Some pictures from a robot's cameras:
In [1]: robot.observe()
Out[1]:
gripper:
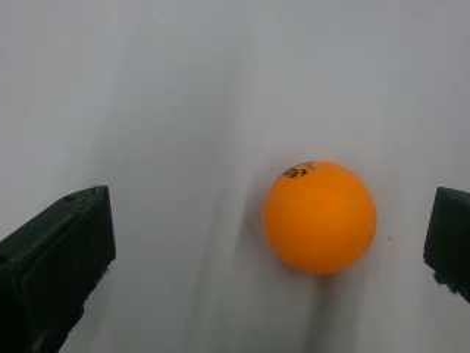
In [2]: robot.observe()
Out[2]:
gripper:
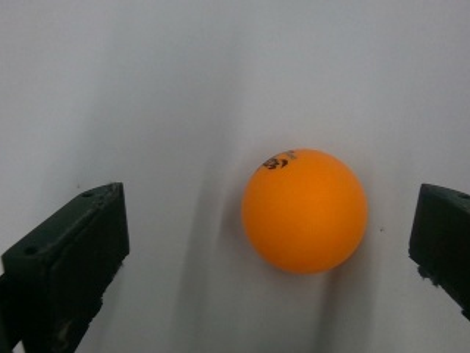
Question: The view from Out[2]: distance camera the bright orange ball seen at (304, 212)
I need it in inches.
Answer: approx. 3.6 inches

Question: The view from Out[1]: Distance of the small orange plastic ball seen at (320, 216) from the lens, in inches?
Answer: approx. 4.1 inches

